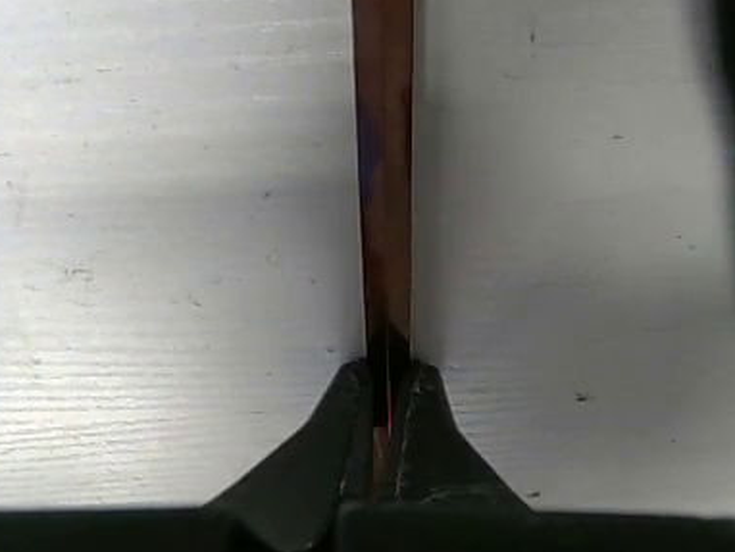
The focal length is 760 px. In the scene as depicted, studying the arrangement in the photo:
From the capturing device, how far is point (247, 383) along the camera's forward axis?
153mm

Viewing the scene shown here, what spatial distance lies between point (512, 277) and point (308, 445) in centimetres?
5.1

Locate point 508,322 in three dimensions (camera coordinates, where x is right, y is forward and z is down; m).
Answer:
(0.026, 0.138, 0.009)

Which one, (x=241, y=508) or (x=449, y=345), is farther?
(x=449, y=345)

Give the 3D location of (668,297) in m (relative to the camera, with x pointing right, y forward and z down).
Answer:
(0.054, 0.132, 0.004)

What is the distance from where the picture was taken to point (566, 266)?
129 mm

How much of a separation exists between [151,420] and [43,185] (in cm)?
5.8

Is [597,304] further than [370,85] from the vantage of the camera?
Yes

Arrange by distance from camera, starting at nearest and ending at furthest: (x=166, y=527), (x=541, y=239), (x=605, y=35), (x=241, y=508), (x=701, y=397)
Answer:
(x=166, y=527), (x=241, y=508), (x=605, y=35), (x=541, y=239), (x=701, y=397)

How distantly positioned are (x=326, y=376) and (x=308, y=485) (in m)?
0.07

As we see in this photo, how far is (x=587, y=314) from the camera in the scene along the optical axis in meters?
0.14

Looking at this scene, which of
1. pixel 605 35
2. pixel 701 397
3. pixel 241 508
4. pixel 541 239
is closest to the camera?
pixel 241 508

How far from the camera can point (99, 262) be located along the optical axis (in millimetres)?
135

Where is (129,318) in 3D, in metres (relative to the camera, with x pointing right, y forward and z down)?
(-0.044, 0.143, 0.008)

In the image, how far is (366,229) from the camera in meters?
0.12

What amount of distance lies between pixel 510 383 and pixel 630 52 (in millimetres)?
70

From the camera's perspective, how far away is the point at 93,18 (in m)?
0.11

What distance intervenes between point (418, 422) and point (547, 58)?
5.5 centimetres

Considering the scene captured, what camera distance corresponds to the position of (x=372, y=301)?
0.13m

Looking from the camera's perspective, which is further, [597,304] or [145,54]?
[597,304]

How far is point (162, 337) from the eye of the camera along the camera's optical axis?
14.6cm

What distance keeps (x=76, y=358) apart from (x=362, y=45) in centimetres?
8.7

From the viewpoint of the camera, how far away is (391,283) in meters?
0.13
